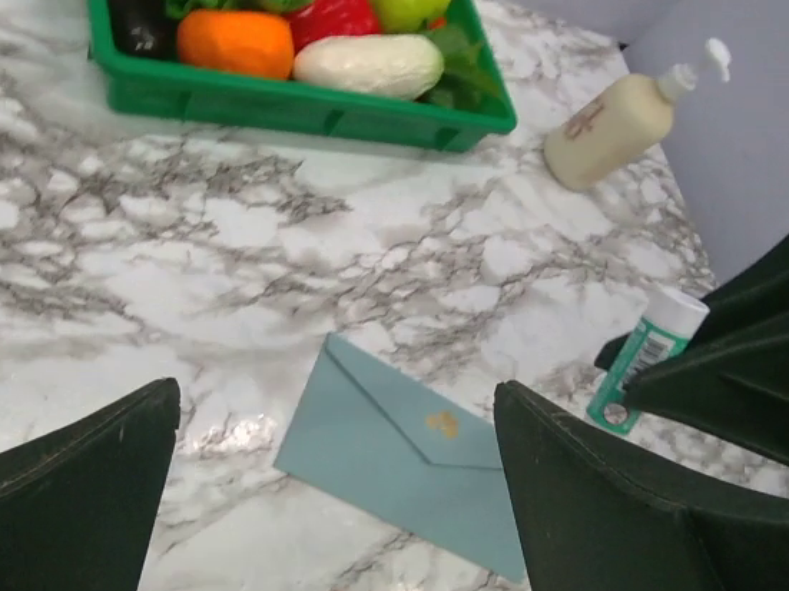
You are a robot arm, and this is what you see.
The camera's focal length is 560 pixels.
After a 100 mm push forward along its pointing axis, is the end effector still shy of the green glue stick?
No.
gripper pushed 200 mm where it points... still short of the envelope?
No.
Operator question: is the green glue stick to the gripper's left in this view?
No.
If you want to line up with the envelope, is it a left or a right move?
right
